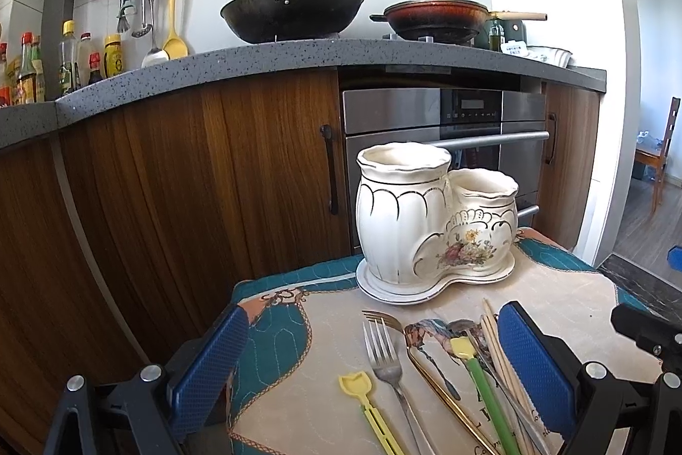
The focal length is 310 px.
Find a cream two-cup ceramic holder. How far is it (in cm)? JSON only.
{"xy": [435, 224], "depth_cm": 26.5}
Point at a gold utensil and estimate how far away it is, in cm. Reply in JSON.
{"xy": [455, 406], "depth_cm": 20.1}
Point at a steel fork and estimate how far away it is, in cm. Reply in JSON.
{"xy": [386, 370], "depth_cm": 24.2}
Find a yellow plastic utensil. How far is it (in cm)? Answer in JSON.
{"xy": [384, 431], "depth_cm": 18.5}
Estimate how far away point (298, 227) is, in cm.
52.1
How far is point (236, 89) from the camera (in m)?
0.39
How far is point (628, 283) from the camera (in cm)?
99.9
